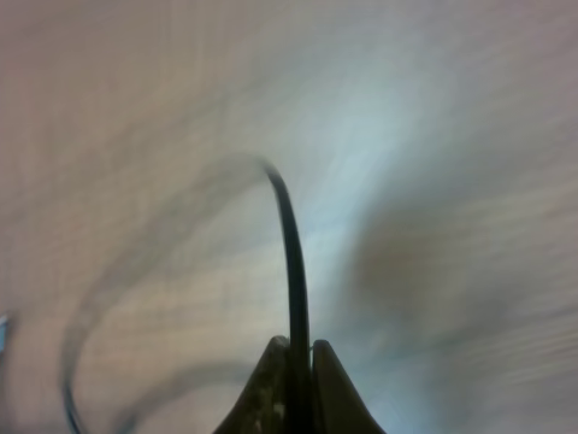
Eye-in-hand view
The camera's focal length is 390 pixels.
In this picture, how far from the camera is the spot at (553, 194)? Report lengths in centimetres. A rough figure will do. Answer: 20
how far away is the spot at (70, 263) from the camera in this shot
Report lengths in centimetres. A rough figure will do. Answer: 27
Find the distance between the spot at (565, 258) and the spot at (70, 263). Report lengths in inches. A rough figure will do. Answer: 12
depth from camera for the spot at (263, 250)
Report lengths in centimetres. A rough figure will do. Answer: 24
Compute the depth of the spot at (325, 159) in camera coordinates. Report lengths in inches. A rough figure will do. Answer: 9
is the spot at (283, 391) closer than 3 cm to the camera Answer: nope
